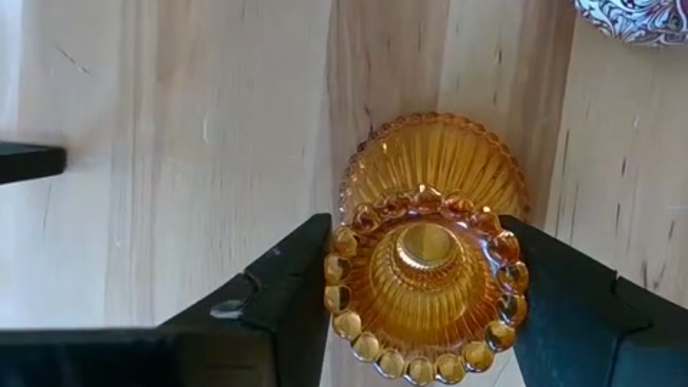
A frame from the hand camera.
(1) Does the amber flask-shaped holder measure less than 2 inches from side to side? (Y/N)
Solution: Y
